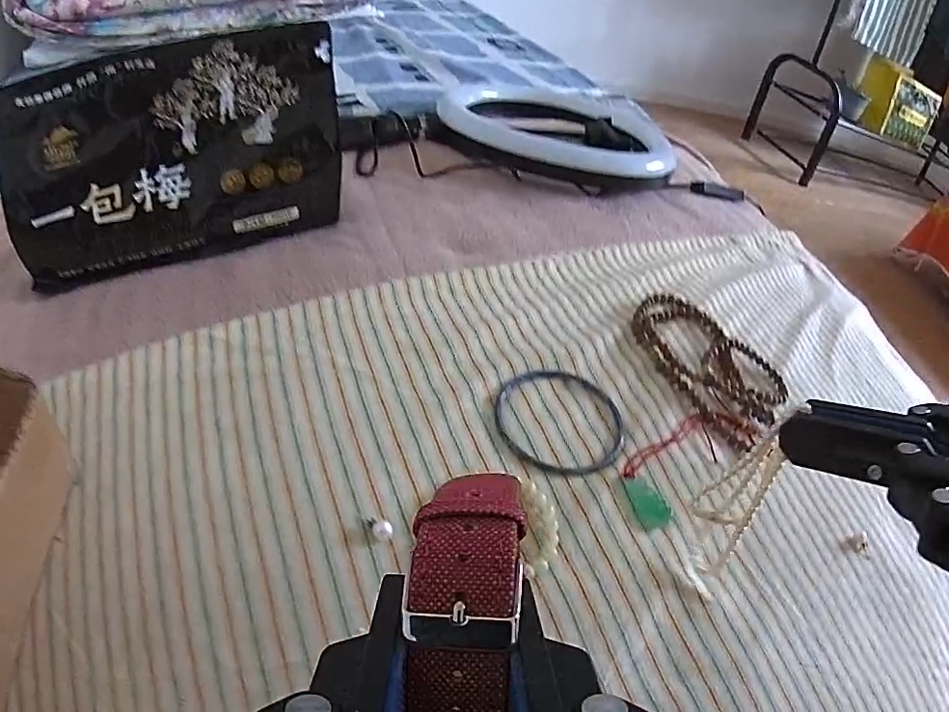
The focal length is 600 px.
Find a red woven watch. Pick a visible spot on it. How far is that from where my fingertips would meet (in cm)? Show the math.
Where the fingertips would meet: pixel (449, 600), depth ≈ 13.1 cm
Red woven watch: pixel (467, 569), depth ≈ 10.7 cm
Forward = object depth − fingertip depth = 10.7 − 13.1 = -2.4 cm
Right of the fingertips ≈ 0.3 cm
Down from the fingertips ≈ -1.2 cm
Straight-line distance = √(forward² + right² + down²) = √((-2.4)² + 0.3² + (-1.2)²) = 2.7 cm
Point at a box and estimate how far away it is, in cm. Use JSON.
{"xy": [199, 147], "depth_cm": 32.9}
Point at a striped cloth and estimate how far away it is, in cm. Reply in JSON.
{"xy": [236, 456], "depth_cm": 27.5}
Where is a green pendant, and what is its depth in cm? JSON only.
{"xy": [649, 508], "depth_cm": 28.7}
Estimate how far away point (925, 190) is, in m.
2.04
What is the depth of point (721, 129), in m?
1.70
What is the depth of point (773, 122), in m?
1.82
